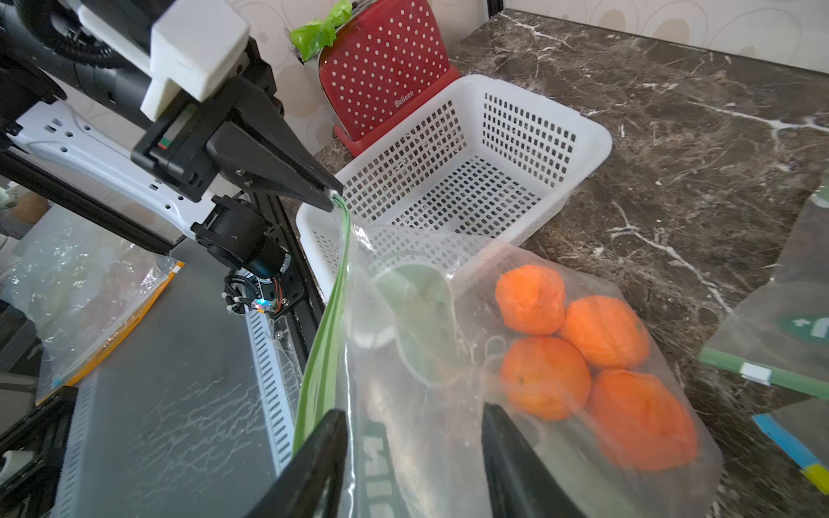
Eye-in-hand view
> Is the green zip strip located at (x=718, y=358) to the gripper's left or to its right?
right
> what depth is the green zip strip located at (x=718, y=358) at
Answer in metres.
0.241
